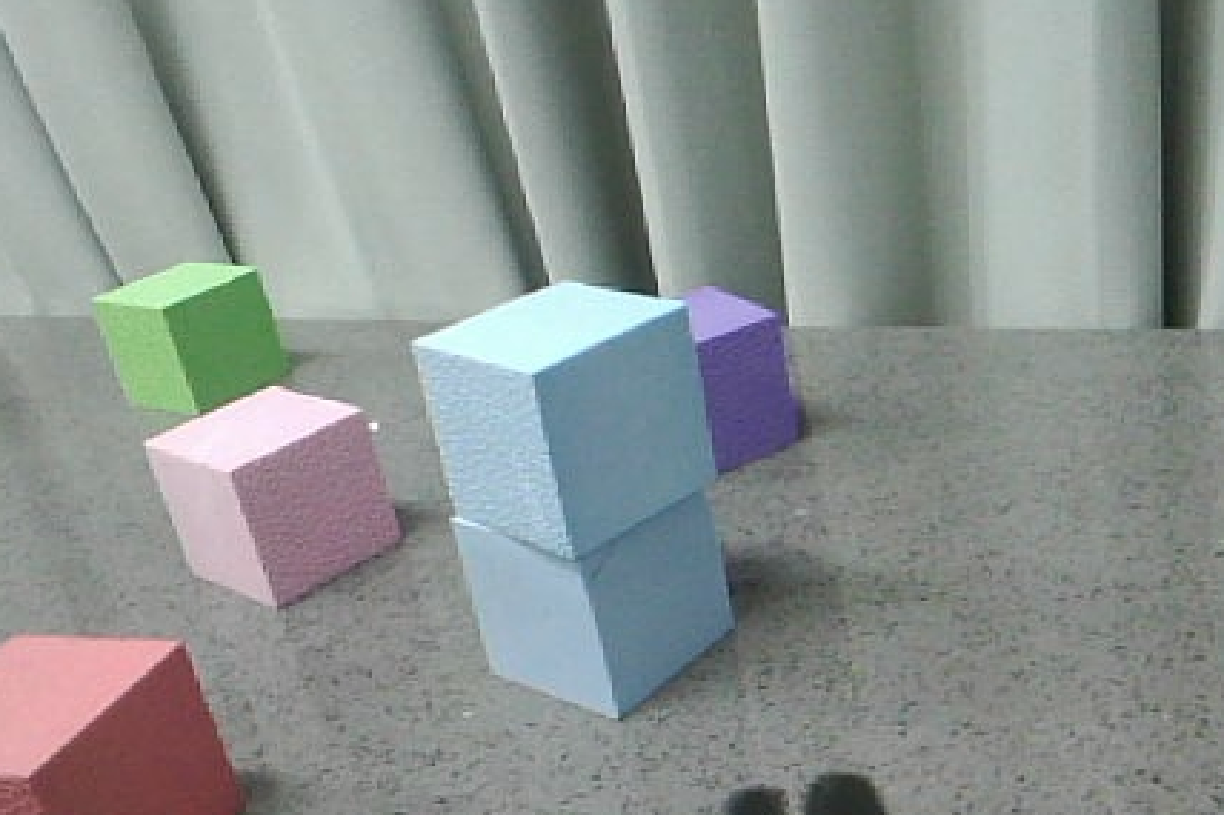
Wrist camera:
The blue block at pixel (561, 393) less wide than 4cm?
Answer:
Nope.
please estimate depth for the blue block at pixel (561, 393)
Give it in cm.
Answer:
Along the camera's viewing axis, the blue block at pixel (561, 393) is 39.6cm out.
